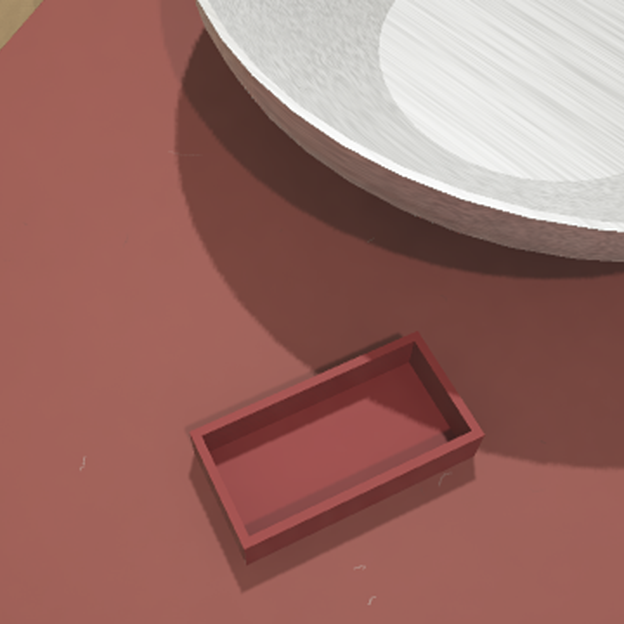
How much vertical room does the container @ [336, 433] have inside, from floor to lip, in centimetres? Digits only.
1.4
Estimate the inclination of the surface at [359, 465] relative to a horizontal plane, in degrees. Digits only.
0
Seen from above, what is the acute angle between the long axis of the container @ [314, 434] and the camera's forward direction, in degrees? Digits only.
60
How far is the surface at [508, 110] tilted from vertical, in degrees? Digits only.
90
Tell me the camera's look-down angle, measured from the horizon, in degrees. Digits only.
60
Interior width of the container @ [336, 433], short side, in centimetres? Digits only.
3.1
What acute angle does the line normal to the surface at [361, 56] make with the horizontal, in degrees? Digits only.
62
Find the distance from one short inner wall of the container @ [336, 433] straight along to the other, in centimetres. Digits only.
6.7
